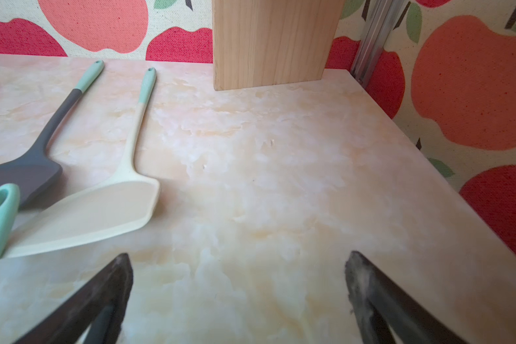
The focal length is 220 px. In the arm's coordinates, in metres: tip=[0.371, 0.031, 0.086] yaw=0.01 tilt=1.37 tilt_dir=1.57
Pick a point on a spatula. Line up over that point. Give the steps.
Spatula: at (28, 168)
Going straight down, the gripper lands at: (229, 323)
Offset right in the picture ≈ -0.197 m
Offset up in the picture ≈ 0.104 m
Picture right, in the arm's axes = (cos(yaw), sin(yaw)) = (cos(0.01), sin(0.01)) = (1.000, 0.010)
Picture up, in the arm's axes = (-sin(yaw), cos(yaw)) = (-0.010, 1.000)
Move = offset right × picture right + offset up × picture up = -0.197 × (1.000, 0.010) + 0.104 × (-0.010, 1.000) = (-0.198, 0.102) m
Target = tip + move = (0.371, 0.031) + (-0.198, 0.102) = (0.173, 0.133) m
Length of the move = √((-0.198)² + 0.102²) = 0.223 m
Lined up to begin with (within 0.02 m)? 0.223 ≥ 0.02, so no
